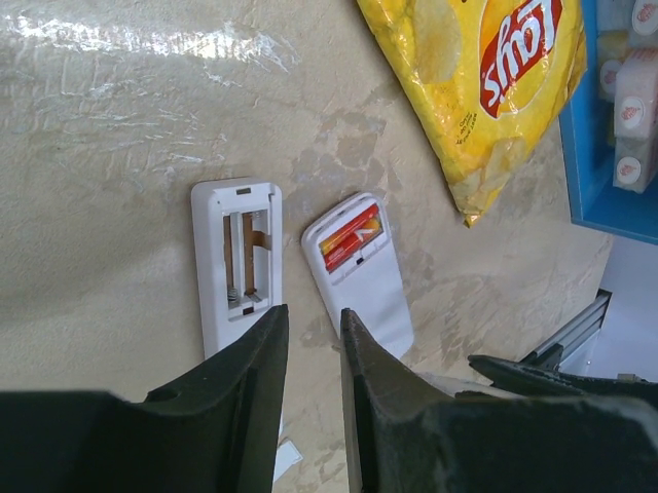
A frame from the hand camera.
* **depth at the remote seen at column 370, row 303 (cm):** 25.0
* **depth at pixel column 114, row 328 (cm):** 17.1
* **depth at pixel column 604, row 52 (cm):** 34.7
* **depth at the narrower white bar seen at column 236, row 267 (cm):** 18.8
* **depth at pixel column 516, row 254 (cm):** 41.1
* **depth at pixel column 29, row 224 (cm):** 14.0
